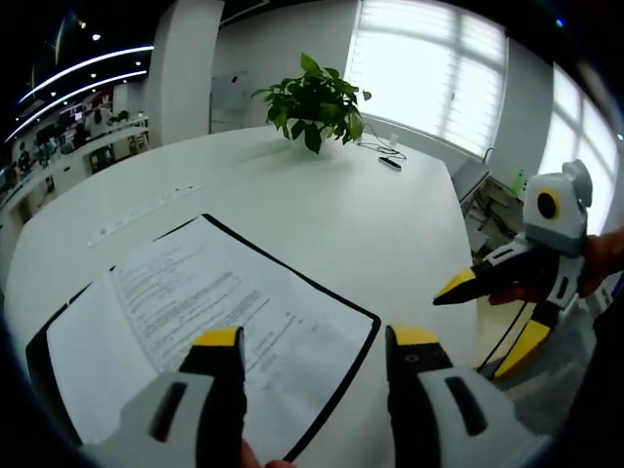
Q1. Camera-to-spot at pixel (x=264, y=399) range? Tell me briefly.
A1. 121mm.

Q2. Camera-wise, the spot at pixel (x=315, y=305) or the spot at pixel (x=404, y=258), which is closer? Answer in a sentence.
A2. The spot at pixel (x=315, y=305) is in front.

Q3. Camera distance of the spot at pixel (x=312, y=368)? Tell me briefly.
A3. Estimated at 148mm.

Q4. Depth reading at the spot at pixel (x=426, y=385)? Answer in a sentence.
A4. I'd say 47mm.

